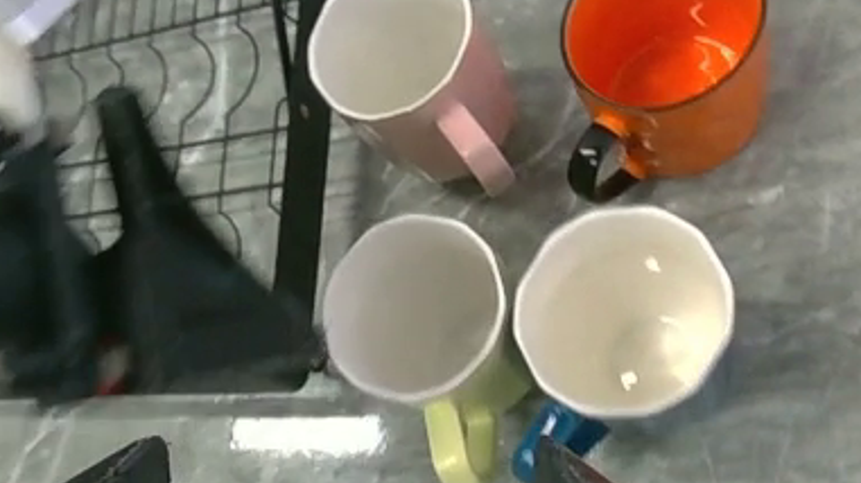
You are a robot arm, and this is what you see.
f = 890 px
Q: Printing this photo line by line beginning at the top, would the pink cup seen at x=401, y=59 start printing earlier than the yellow cup seen at x=416, y=303?
A: yes
Q: If a sheet were pulled sideways across the picture so it covered the orange cup seen at x=663, y=32 before the yellow cup seen at x=416, y=303, which side would it come from, left or right?
A: right
Q: Would denying that the pink cup seen at x=401, y=59 is to the right of the orange cup seen at x=663, y=32 be a mistake?
A: no
